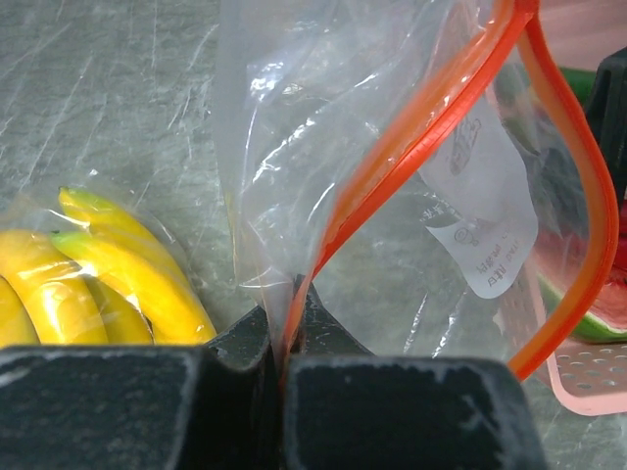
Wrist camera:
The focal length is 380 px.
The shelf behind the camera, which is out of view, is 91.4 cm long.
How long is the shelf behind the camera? The shelf behind the camera is 91.4 cm long.
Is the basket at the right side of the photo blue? No, the basket is pink.
Estimate the true distance between point [105, 323] and the tabletop at pixel [98, 98]. Answer in a sentence. Taking depth into account, point [105, 323] and the tabletop at pixel [98, 98] are 20.9 cm apart.
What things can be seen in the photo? There are bananas in clear plastic, a clear bag with an orange edge, a pink basket holding what looks like watermelon, and dark gripper jaws.
Tell me if the tabletop at pixel [98, 98] is beyond 20 cm from the camera. Answer yes or no. yes
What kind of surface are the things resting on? They are on a grey surface with light scratches and streaks.
